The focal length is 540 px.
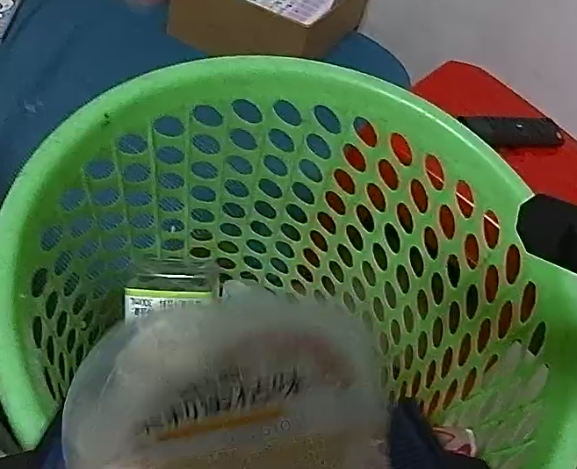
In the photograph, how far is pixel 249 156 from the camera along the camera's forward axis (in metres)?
0.324

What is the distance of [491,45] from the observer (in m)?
0.742

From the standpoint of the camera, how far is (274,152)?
32.5cm

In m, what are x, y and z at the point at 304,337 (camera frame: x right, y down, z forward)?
(0.003, 0.018, 0.093)

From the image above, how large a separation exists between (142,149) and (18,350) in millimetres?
138

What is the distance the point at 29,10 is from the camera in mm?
710

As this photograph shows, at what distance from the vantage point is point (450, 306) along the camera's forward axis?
1.061ft

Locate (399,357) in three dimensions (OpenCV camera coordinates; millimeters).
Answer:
(79, 86, 371)

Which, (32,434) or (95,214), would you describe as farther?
(95,214)

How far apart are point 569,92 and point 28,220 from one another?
0.750 m

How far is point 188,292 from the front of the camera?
307mm

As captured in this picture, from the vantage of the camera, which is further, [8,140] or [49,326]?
[8,140]

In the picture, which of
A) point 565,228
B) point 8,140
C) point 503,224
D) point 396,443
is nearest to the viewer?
point 396,443

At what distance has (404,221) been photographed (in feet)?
1.107

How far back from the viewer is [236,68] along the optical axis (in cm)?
28.0

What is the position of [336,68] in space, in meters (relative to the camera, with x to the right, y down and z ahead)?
(0.028, -0.093, 0.294)

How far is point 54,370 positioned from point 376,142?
213 millimetres

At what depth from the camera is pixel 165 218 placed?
326 millimetres

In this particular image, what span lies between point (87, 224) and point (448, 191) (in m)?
0.199

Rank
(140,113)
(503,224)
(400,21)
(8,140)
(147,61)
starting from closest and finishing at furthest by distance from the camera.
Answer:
(140,113)
(503,224)
(8,140)
(147,61)
(400,21)

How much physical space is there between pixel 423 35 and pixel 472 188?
603mm

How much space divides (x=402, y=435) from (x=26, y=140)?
586 millimetres

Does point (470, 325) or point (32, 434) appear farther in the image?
point (470, 325)
